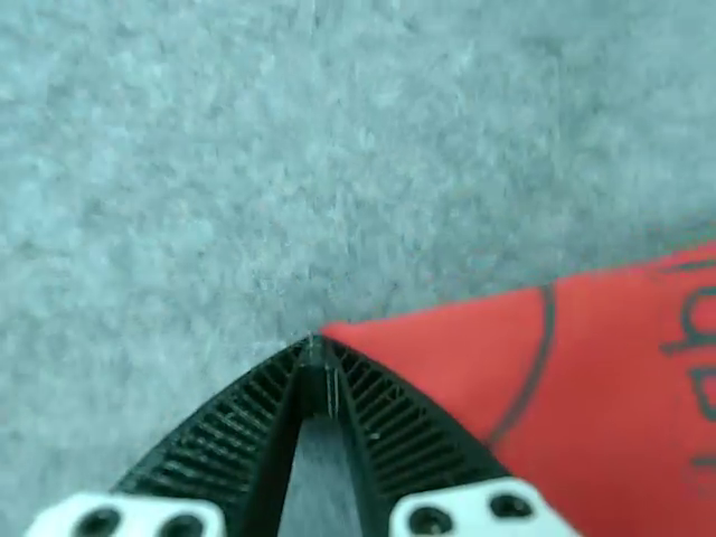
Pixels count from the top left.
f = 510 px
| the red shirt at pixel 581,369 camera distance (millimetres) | 121 |
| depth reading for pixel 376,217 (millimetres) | 127 |
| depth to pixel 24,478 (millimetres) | 118 |
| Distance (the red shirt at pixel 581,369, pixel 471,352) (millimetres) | 26 |
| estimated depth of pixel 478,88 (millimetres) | 131 |
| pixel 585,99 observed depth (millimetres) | 133 |
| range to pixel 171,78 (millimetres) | 125 |
